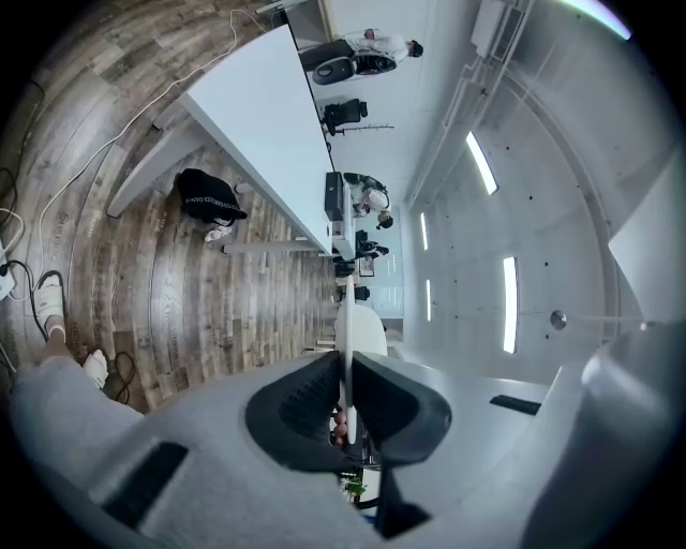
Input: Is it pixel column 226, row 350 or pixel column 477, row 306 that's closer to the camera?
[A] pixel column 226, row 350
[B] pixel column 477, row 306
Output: [A] pixel column 226, row 350
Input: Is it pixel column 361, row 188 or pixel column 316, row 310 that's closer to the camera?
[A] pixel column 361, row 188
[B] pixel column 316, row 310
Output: [A] pixel column 361, row 188
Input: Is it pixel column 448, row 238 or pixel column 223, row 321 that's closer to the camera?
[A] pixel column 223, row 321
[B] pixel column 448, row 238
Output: [A] pixel column 223, row 321
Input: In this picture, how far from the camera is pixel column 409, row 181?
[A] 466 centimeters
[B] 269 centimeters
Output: [A] 466 centimeters
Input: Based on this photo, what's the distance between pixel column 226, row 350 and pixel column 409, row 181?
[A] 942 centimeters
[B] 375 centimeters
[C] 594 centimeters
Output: [C] 594 centimeters
